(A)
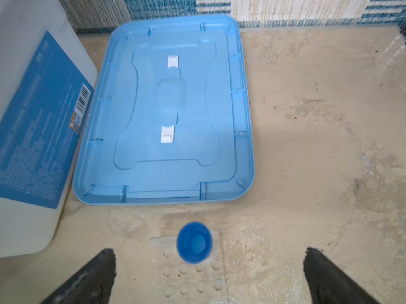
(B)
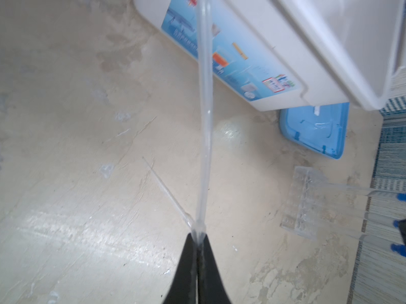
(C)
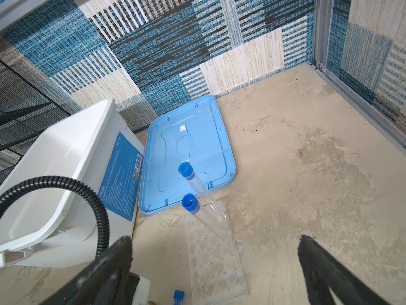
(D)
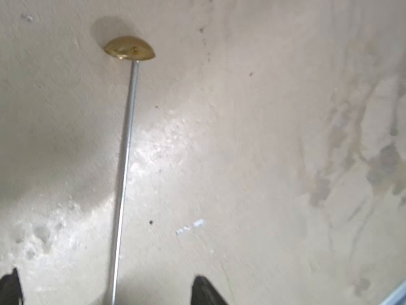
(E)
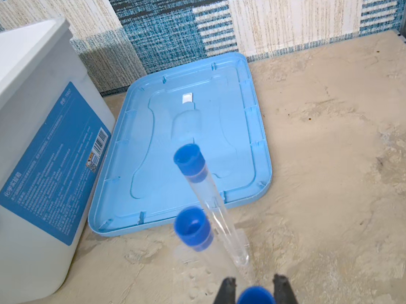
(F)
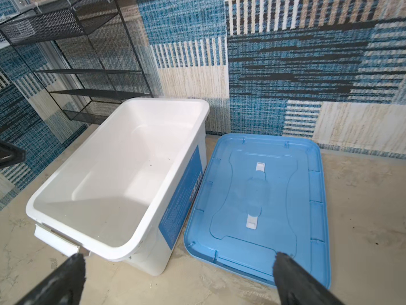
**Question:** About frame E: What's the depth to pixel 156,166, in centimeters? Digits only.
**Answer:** 39.0

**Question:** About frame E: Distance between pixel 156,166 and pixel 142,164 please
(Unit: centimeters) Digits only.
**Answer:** 2.6

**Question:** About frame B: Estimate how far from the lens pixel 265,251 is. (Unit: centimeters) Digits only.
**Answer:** 35.7

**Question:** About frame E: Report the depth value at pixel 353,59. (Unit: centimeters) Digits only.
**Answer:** 40.4

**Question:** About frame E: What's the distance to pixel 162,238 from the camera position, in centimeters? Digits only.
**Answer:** 31.7

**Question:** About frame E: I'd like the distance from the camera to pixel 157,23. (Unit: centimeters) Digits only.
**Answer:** 51.5

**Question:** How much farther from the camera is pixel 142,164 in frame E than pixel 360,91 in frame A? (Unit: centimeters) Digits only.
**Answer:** 10.5

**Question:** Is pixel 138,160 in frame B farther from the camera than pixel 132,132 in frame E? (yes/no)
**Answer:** no

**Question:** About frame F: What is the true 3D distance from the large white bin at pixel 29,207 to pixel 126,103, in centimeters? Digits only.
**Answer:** 29.0

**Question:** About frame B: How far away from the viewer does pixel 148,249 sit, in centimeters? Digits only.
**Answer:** 24.6

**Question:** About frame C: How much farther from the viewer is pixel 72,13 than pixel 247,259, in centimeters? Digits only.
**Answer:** 16.5

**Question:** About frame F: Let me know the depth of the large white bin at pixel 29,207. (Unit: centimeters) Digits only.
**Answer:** 28.6

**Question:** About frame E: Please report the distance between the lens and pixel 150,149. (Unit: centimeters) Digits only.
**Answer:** 41.8

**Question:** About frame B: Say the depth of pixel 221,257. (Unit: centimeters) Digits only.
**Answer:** 30.6

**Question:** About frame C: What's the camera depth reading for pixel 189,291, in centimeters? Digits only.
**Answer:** 28.3

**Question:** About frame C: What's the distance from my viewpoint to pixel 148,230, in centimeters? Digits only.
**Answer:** 38.6

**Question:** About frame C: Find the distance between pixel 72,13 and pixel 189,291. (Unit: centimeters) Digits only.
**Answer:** 62.5

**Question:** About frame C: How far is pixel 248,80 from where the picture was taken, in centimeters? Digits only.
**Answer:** 56.5

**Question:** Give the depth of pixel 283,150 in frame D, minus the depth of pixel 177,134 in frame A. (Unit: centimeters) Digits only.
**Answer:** -12.0

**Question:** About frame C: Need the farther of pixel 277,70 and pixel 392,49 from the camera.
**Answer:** pixel 277,70

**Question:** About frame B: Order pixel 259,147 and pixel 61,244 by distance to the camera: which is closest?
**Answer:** pixel 61,244

